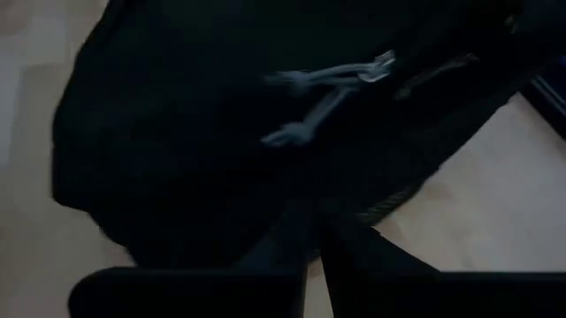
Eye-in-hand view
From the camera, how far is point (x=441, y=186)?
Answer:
29.7 cm.
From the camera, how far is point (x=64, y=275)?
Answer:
23.3 cm.
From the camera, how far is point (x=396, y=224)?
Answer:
27.3 cm.
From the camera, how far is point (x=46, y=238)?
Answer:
24.5 cm.
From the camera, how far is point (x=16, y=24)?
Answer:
36.8 cm.
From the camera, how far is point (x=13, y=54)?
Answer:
34.4 cm.
